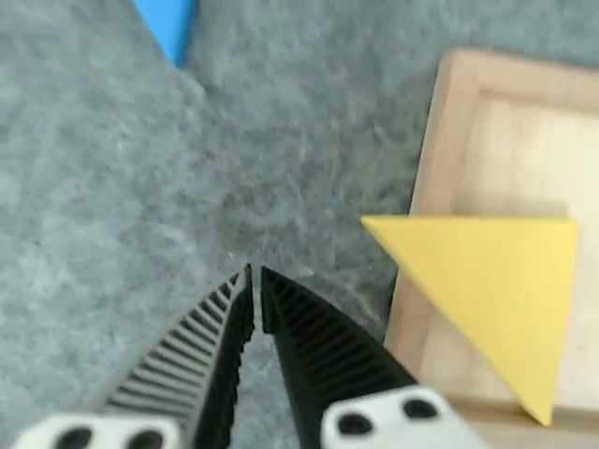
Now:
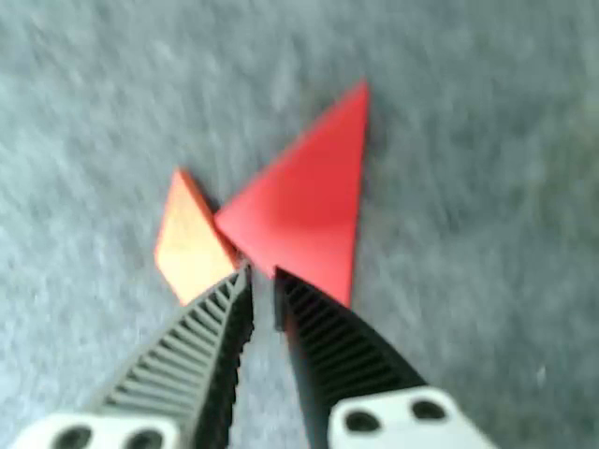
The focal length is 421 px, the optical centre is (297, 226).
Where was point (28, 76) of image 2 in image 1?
out of view
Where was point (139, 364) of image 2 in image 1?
on the gripper
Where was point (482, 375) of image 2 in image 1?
out of view
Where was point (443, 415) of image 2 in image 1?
on the gripper
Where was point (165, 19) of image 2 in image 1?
out of view
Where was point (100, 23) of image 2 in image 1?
out of view
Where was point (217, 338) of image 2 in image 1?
on the gripper
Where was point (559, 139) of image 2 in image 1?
hidden
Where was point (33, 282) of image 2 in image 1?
out of view
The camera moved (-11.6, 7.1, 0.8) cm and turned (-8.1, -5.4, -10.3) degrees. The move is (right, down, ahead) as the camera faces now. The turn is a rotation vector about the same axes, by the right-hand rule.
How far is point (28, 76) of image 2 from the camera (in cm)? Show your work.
Match in image 1: out of view, so can't triangulate
Depth ≈ 14.5 cm
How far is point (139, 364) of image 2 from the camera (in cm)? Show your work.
Match in image 1: it moves with the camera, so can't triangulate
Depth ≈ 8.8 cm
